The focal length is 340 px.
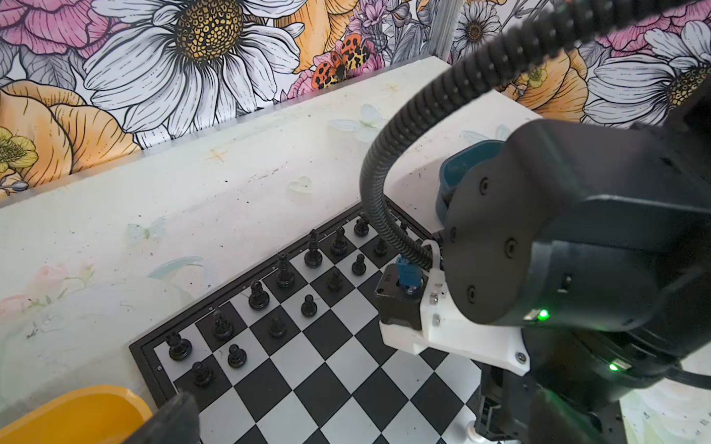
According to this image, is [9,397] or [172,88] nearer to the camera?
[9,397]

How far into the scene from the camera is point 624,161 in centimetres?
9.9

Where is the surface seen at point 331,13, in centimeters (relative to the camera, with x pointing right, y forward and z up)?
(-4.2, 61.5, 35.2)

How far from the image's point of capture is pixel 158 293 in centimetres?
36.5

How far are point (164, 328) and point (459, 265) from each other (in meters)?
0.30

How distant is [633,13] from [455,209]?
0.282ft

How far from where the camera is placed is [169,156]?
1.649 feet

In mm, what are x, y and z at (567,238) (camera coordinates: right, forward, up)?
(60, 95, -4)

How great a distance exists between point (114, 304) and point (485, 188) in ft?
1.25

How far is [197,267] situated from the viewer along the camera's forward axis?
0.39m

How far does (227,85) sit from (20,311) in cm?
38.2

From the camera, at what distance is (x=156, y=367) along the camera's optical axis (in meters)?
0.30

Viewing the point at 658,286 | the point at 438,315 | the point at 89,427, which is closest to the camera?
the point at 658,286

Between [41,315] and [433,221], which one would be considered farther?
[433,221]

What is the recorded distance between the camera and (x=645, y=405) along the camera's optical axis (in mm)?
339

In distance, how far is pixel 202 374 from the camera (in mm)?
293

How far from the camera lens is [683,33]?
541 millimetres

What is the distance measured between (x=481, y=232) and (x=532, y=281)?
28 mm

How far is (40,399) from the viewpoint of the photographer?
296 mm

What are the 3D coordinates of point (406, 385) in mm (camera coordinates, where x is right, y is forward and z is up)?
(46, 309, -139)

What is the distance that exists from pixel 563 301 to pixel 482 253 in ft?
0.10

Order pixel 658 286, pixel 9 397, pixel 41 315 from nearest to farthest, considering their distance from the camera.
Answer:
pixel 658 286 < pixel 9 397 < pixel 41 315

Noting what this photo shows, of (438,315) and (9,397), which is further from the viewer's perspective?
(9,397)
